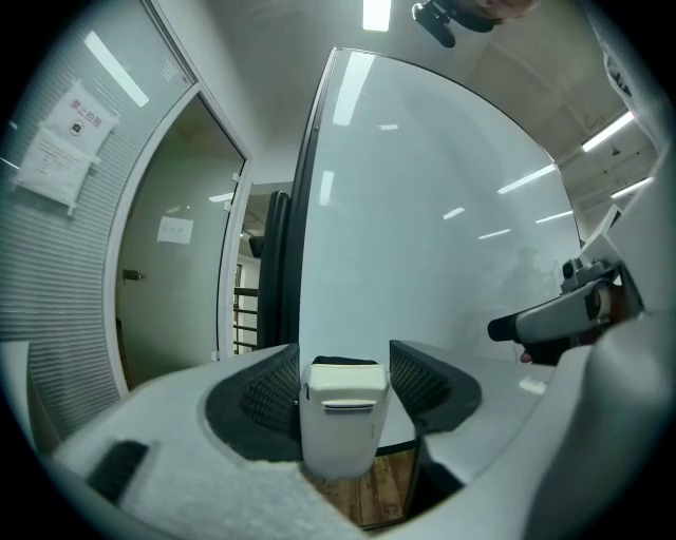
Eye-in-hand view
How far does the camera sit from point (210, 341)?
1115 millimetres.

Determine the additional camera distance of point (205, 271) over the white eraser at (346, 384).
994 millimetres.

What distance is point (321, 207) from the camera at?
166 millimetres.

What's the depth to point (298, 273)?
154 millimetres.

